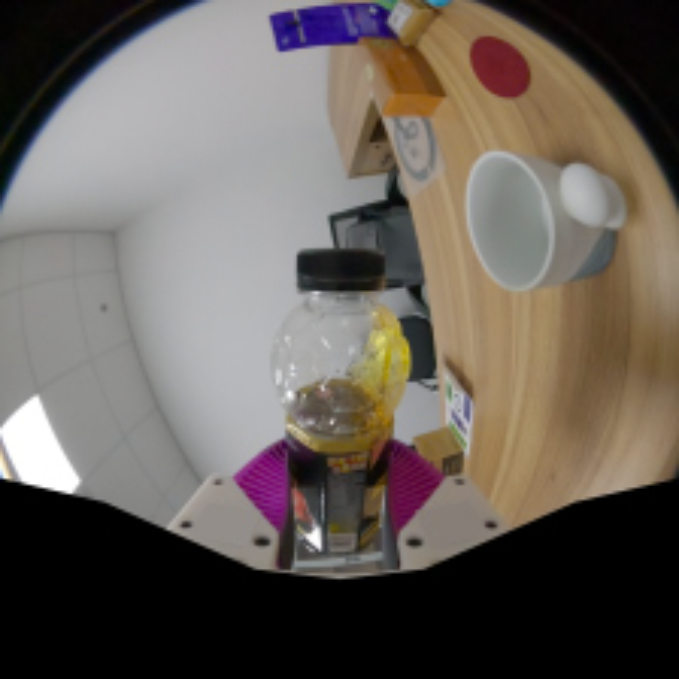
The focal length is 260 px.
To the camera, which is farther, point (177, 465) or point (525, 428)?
point (177, 465)

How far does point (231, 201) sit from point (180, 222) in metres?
0.414

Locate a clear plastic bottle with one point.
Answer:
(341,365)

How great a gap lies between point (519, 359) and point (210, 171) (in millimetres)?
1891

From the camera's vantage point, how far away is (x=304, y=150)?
130.7cm

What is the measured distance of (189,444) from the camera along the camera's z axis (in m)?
1.902

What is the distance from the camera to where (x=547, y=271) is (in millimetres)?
98

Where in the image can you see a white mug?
[531,219]

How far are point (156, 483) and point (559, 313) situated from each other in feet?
7.944

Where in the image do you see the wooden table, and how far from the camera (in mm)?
(522, 350), 255 mm

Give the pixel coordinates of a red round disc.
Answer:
[501, 56]

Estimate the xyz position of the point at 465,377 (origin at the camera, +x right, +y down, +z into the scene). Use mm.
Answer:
(227, 72, 444)

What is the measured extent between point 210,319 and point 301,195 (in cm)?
98.4

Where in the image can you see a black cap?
(334, 271)

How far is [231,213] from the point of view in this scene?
4.668ft

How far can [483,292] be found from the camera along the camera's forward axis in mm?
320

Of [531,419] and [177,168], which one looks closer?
[531,419]

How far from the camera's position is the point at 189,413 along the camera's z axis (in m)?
1.812

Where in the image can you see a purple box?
(313, 28)

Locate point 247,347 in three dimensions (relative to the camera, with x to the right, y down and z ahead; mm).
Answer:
(-616, 59, 1660)

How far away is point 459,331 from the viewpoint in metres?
0.434

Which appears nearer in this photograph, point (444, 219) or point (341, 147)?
point (444, 219)

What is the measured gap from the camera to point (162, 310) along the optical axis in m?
1.591
